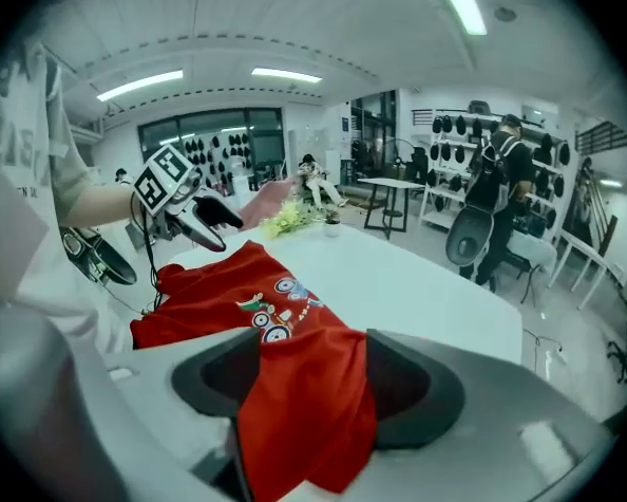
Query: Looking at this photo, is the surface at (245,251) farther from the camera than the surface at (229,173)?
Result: No
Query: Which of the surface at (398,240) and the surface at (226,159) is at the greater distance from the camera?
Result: The surface at (226,159)
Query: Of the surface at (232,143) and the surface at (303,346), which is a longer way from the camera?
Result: The surface at (232,143)
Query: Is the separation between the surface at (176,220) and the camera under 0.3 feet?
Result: No
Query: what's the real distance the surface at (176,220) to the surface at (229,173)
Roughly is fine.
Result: 14 feet
